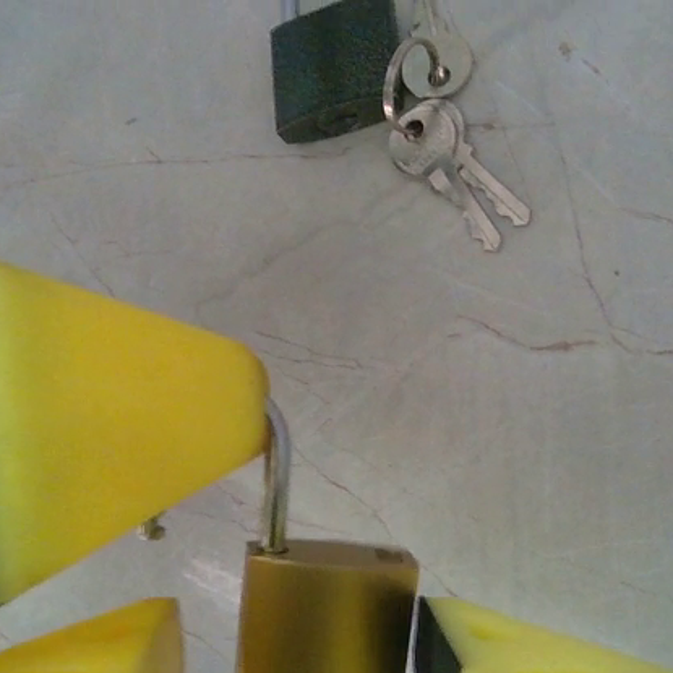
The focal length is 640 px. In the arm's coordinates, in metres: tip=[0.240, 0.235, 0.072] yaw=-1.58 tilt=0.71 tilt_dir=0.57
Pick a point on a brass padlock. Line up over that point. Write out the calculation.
Brass padlock: at (321, 633)
Going straight down, the gripper lands at: (299, 631)
Gap right in the image ≈ 0.005 m
Gap up in the image ≈ 0.002 m
Image right, in the arm's axes = (cos(yaw), sin(yaw)) = (cos(-1.58), sin(-1.58)) = (-0.009, -1.000)
Image up, in the arm's axes = (-sin(yaw), cos(yaw)) = (1.000, -0.009)
Move = gap right × image right + gap up × image up = 0.005 × (-0.009, -1.000) + 0.002 × (1.000, -0.009) = (0.002, -0.005) m
Target = tip + move = (0.240, 0.235) + (0.002, -0.005) = (0.242, 0.230) m
Length of the move = √(0.002² + (-0.005)²) = 0.005 m
Already lined up (within 0.02 m)? 0.005 < 0.02, so yes
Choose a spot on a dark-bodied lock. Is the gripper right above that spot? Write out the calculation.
Dark-bodied lock: at (334, 68)
Going straight down, the gripper lands at: (299, 631)
Gap right in the image ≈ -0.010 m, after correcting for the viewing angle (in raw pixels, the point is right of the landing spot)
Gap up in the image ≈ 0.119 m
Image right, in the arm's axes = (cos(yaw), sin(yaw)) = (cos(-1.58), sin(-1.58)) = (-0.009, -1.000)
Image up, in the arm's axes = (-sin(yaw), cos(yaw)) = (1.000, -0.009)
Move = gap right × image right + gap up × image up = -0.010 × (-0.009, -1.000) + 0.119 × (1.000, -0.009) = (0.119, 0.009) m
Target = tip + move = (0.240, 0.235) + (0.119, 0.009) = (0.359, 0.244) m
Length of the move = √(0.119² + 0.009²) = 0.119 m
Lined up (within 0.02 m)? 0.119 ≥ 0.02, so no
